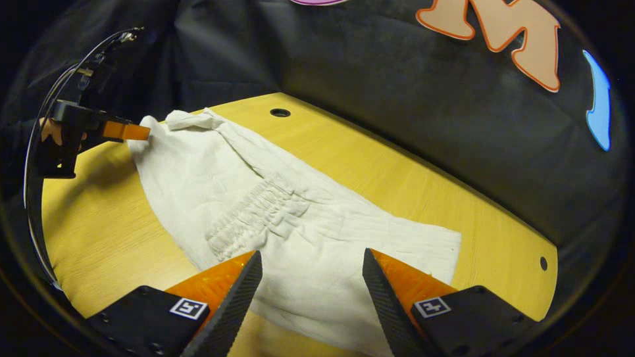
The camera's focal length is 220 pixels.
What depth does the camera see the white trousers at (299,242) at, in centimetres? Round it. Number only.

18

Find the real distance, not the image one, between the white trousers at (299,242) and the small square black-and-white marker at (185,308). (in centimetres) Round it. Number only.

13

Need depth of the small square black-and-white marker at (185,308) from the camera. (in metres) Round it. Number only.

0.06

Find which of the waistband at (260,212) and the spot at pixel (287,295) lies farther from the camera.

waistband at (260,212)

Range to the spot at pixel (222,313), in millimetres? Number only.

66

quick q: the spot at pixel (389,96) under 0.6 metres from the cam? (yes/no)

Yes

